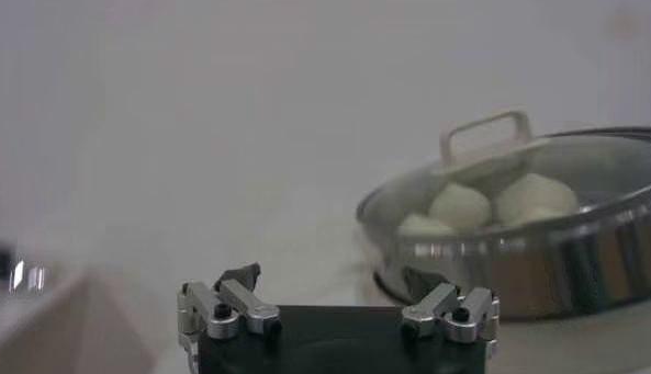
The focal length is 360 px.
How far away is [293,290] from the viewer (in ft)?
2.356

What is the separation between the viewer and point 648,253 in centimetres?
23.9

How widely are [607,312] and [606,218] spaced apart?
64 mm

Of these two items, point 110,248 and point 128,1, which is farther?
point 110,248

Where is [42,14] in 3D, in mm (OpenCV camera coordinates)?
(-479, -290, 591)

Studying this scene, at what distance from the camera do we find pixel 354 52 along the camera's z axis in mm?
662

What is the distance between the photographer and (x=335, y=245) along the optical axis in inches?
28.11

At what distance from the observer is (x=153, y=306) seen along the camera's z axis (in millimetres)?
692

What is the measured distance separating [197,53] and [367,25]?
1.017 ft

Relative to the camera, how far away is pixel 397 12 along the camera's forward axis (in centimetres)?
66.0

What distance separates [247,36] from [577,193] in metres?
0.556

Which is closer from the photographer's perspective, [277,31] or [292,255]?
[277,31]

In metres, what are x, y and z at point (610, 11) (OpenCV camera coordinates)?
(0.560, -0.344, 0.712)

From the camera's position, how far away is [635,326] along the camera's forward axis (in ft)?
0.814

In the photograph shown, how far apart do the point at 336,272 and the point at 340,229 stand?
0.088m

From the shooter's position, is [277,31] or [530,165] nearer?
[530,165]

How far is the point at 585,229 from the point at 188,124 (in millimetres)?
602

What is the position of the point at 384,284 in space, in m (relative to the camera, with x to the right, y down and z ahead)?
(0.057, 0.094, 0.349)

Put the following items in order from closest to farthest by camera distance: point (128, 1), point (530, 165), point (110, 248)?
point (530, 165), point (128, 1), point (110, 248)

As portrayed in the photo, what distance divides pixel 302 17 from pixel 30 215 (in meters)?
0.610

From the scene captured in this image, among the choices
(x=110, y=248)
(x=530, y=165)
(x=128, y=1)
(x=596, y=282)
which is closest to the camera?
(x=596, y=282)

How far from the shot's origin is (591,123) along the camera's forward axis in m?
0.742

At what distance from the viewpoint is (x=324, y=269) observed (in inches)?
28.32
